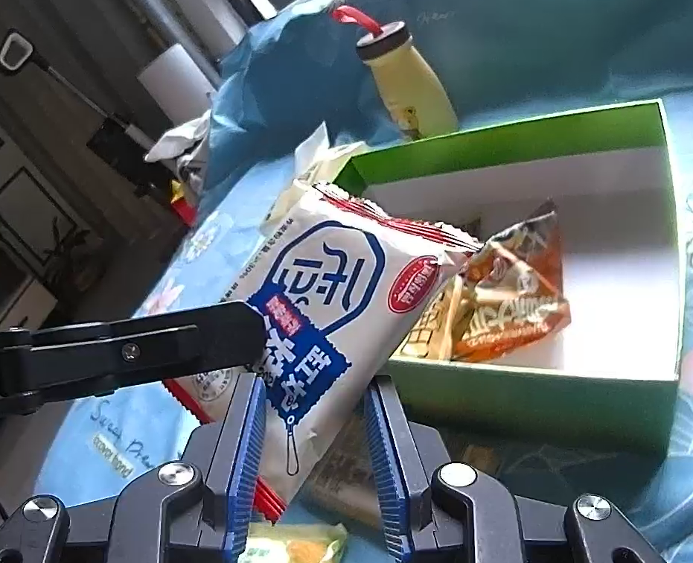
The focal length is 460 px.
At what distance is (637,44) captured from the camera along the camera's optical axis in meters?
0.349

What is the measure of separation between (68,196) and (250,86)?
191.3cm

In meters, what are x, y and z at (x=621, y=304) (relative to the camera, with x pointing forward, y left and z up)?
(0.236, -0.162, -0.015)

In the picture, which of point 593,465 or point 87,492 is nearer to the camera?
point 593,465

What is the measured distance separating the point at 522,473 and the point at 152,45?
1484mm

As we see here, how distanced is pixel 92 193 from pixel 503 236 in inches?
92.84

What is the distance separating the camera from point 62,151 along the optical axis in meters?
1.902

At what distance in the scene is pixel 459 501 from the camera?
7.4 centimetres

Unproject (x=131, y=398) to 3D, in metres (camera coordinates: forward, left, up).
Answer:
(0.436, 0.225, -0.126)

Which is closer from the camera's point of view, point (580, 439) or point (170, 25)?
point (580, 439)

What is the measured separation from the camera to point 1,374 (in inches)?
2.93

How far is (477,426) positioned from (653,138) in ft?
0.718

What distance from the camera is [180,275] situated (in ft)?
1.909

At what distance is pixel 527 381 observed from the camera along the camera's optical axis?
171 millimetres

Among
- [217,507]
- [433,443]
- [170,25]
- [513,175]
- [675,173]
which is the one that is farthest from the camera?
[170,25]

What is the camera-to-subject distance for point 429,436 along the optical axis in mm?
95

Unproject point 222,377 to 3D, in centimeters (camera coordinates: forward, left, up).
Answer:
(13.4, 3.7, -2.9)

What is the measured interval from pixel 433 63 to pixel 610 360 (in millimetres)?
427

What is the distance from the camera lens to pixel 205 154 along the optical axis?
79.7cm

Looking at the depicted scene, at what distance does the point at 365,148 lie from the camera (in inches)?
18.26

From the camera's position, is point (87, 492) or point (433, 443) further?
point (87, 492)

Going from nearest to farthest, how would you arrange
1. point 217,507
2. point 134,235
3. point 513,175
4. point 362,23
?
point 217,507 < point 513,175 < point 362,23 < point 134,235

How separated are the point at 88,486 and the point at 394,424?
407mm
